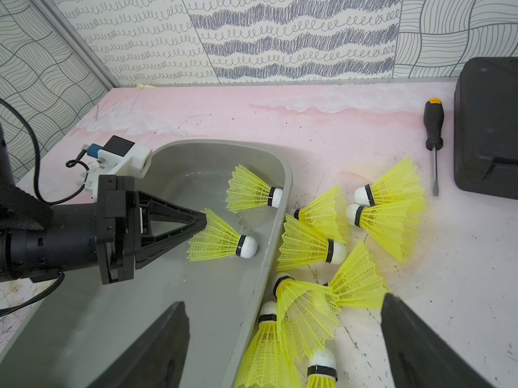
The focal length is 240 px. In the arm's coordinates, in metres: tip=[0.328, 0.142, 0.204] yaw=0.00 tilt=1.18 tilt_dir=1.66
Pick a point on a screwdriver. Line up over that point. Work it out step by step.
Screwdriver: at (433, 134)
Spot straight below the gripper: (321, 359)
Error right in the image: about 0.180 m
Error up in the image: about 0.238 m
Image right, in the arm's axes = (cos(yaw), sin(yaw)) = (cos(0.00), sin(0.00)) = (1.000, 0.000)
Image up, in the arm's axes = (-sin(yaw), cos(yaw)) = (0.000, 1.000)
Move = error right * image right + error up * image up = 0.180 * (1.000, 0.000) + 0.238 * (0.000, 1.000) = (0.180, 0.238) m
New position = tip + move = (0.328, 0.142) + (0.180, 0.238) = (0.508, 0.380) m
Distance to move = sqrt(0.180^2 + 0.238^2) = 0.298 m
Already lined up (within 0.02 m)? 0.298 >= 0.02, so no
